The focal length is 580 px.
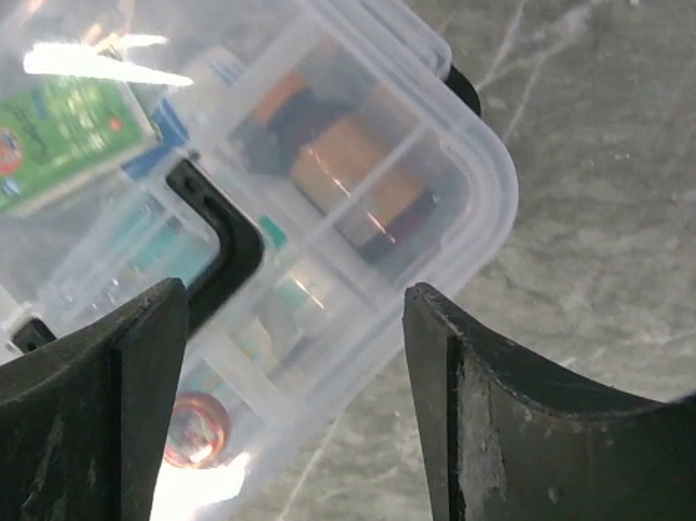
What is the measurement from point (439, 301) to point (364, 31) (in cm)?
8.9

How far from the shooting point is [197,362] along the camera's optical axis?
174mm

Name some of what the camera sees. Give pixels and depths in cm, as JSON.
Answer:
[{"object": "black handle", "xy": [226, 241], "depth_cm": 16.9}, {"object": "green packet", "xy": [56, 139], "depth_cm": 17.8}]

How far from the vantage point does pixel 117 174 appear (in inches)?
7.02

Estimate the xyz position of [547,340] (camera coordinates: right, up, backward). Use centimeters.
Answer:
(10.0, -4.0, -30.0)

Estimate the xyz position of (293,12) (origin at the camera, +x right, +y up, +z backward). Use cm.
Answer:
(-1.7, 7.5, -17.0)

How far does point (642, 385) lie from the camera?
0.982 ft

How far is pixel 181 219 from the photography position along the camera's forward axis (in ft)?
0.582

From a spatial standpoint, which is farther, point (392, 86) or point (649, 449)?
point (392, 86)

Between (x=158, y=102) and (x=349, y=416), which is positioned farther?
(x=349, y=416)

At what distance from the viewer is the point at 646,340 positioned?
0.298 m

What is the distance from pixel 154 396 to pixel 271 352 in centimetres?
5.4

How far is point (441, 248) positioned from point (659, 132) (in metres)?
0.183

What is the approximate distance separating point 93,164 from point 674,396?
287 millimetres

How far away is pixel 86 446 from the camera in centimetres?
8.9

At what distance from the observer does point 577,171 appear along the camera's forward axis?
29.4 cm

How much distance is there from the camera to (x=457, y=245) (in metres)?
0.173

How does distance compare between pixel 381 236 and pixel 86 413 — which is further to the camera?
pixel 381 236
